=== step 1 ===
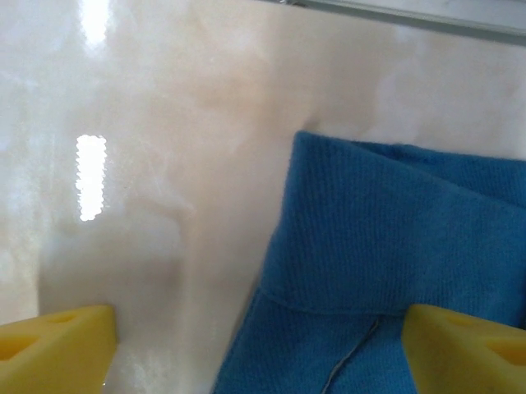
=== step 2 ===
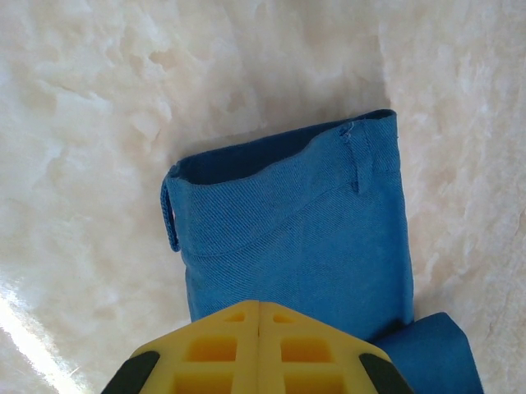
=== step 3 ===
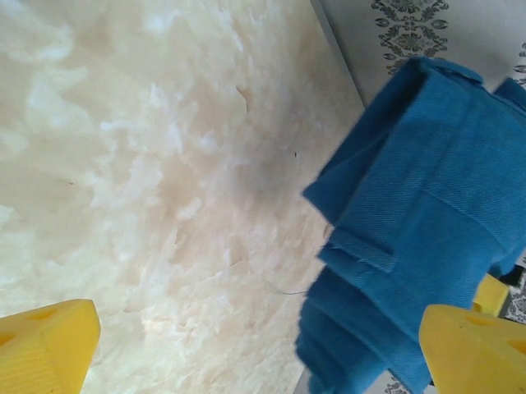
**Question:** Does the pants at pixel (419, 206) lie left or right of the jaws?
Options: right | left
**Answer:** right

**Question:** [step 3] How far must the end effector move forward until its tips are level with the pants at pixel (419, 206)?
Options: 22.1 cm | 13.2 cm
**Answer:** 13.2 cm

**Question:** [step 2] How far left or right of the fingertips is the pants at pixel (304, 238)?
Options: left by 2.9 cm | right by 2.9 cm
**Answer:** right by 2.9 cm

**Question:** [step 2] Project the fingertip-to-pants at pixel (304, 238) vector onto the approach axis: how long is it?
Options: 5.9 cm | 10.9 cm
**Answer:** 10.9 cm

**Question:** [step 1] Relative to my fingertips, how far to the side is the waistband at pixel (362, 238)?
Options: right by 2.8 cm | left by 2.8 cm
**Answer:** right by 2.8 cm

